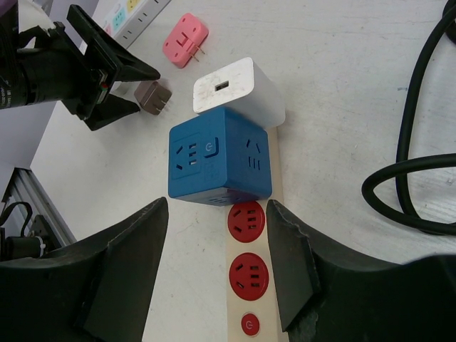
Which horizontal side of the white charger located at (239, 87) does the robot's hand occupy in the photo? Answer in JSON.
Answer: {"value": "left"}
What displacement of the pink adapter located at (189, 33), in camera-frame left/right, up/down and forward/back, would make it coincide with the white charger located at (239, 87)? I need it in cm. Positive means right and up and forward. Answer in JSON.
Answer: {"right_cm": 6.0, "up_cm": -12.6, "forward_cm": -17.2}
